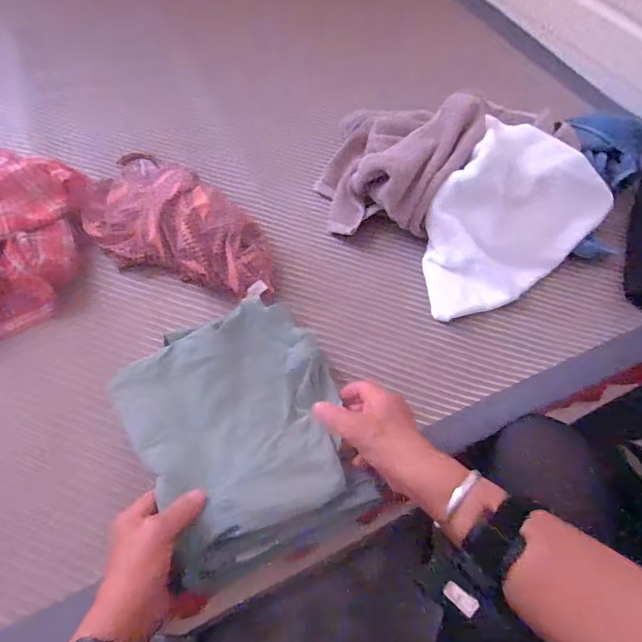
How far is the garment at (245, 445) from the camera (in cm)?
47.1
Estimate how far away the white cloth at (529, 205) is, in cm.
60.7
